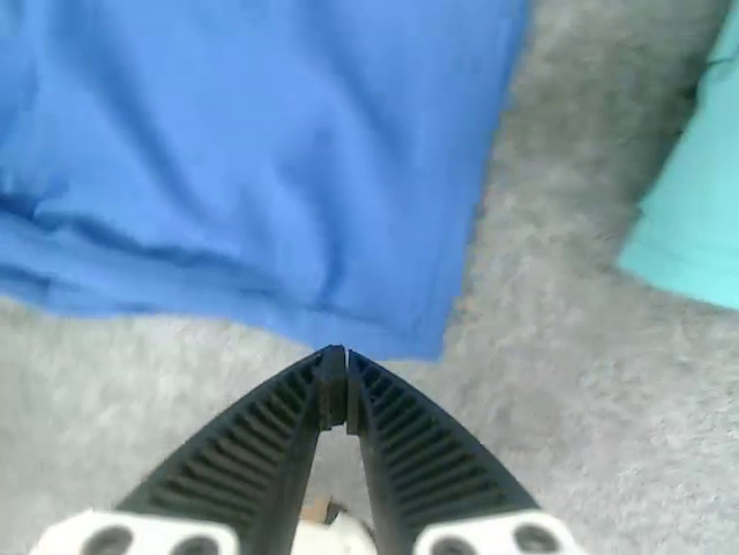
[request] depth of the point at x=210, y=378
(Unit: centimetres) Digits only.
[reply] 22.8
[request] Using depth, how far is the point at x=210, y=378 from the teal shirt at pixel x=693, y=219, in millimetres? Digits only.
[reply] 194
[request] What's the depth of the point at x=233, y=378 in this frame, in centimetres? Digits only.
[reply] 22.8
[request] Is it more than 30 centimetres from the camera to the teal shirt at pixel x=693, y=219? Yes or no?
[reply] no
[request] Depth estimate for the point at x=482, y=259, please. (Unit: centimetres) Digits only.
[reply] 21.1
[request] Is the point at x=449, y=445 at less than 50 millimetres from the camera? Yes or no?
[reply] no
